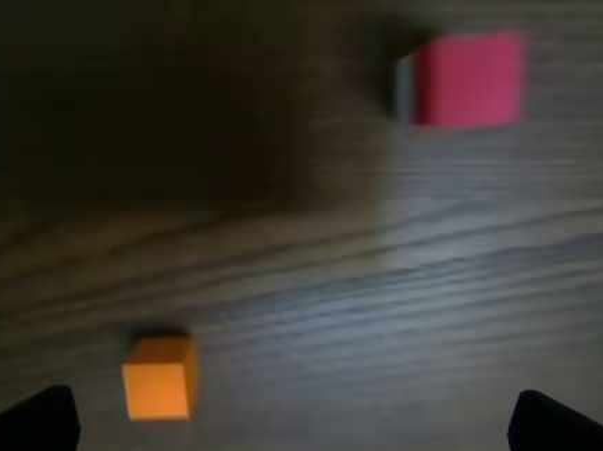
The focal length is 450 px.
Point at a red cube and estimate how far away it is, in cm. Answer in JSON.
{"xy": [463, 79], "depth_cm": 13.8}
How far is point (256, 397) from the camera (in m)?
0.21
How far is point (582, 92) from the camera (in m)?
0.18
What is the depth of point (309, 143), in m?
0.19
